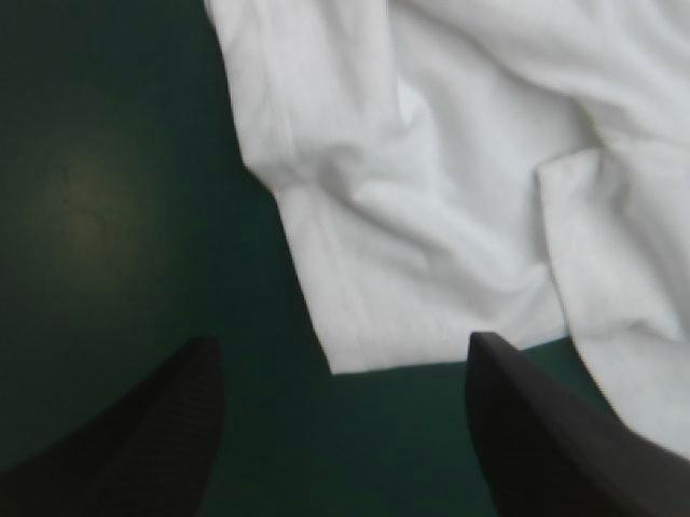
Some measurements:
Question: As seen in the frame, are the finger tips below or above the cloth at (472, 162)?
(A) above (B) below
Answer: B

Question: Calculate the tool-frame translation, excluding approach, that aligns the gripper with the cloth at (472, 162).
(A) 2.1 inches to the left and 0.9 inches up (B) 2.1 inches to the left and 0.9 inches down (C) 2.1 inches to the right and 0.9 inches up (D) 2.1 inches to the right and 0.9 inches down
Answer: C

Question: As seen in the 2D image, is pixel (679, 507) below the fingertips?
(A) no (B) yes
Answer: B

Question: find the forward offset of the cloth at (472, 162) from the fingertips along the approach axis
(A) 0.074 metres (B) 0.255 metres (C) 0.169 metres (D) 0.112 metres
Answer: D

